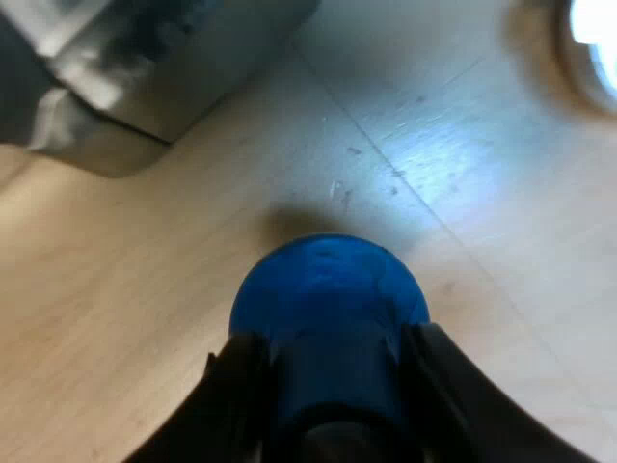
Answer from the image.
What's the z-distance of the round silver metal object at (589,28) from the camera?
17.4 centimetres
